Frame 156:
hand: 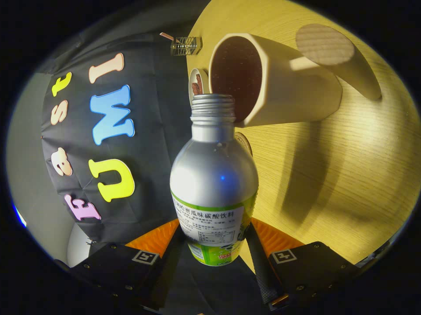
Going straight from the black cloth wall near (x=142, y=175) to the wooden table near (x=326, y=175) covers 83.5 centimetres.
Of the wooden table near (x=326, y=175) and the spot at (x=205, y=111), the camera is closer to the spot at (x=205, y=111).
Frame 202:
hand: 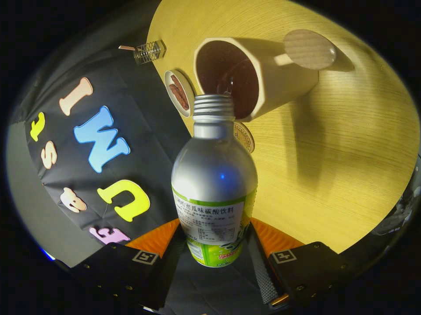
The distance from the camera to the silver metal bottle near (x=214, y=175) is 8.0 centimetres.
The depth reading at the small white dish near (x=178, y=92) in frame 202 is 44.8 centimetres.
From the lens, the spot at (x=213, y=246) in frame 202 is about 9.9 centimetres away.
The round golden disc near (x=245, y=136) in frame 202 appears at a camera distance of 33.1 centimetres.
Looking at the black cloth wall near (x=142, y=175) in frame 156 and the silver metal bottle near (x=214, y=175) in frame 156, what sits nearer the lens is the silver metal bottle.
